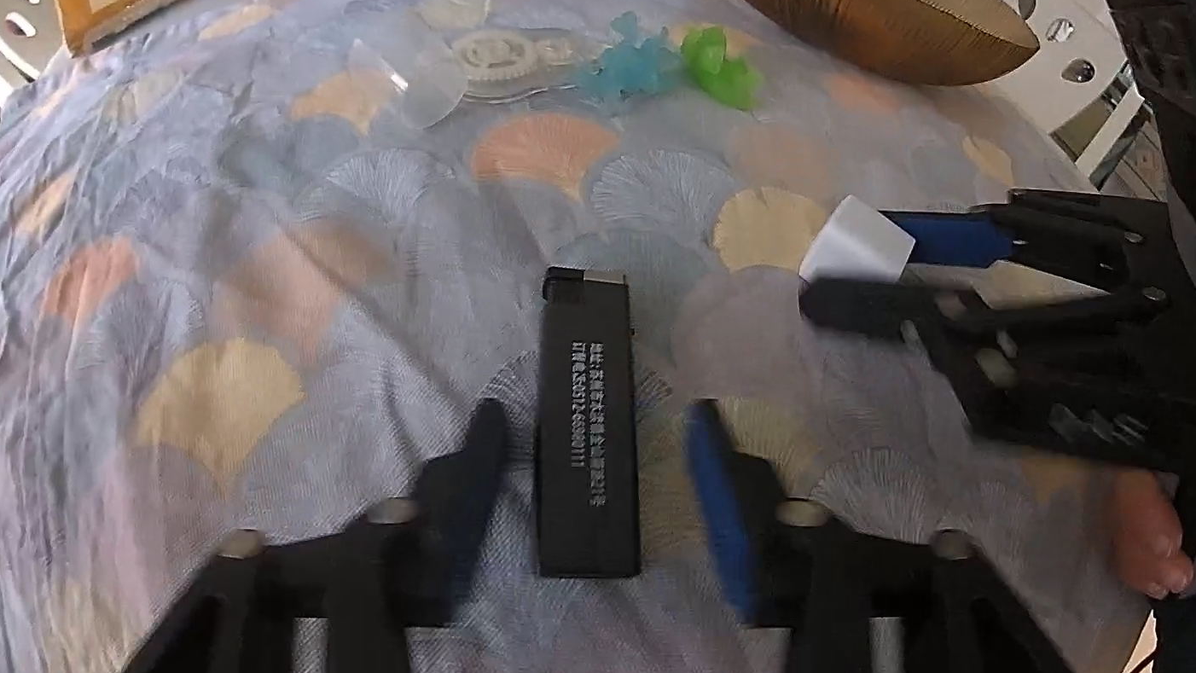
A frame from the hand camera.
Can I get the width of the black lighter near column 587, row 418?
2.2 cm or so.
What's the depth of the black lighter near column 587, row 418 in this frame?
11.7 cm from the camera.
